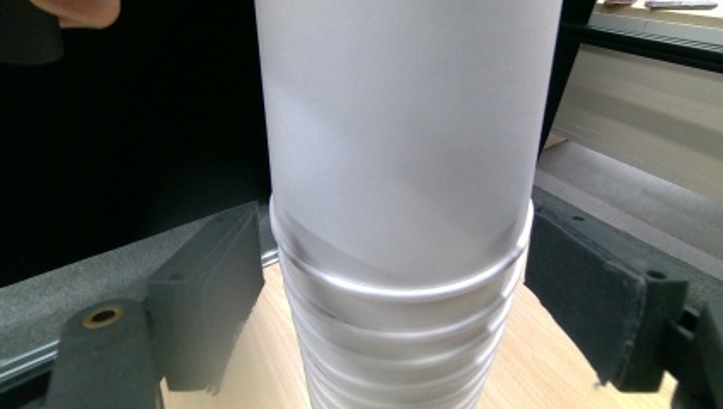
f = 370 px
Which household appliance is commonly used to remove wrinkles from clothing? An iron.
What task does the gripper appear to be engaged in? Handling a stack of cups.
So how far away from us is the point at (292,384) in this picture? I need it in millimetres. The point at (292,384) is at a depth of 347 millimeters.
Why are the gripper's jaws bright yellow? They are not yellow; they are dark grey or black.
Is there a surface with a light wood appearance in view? Yes, there is.
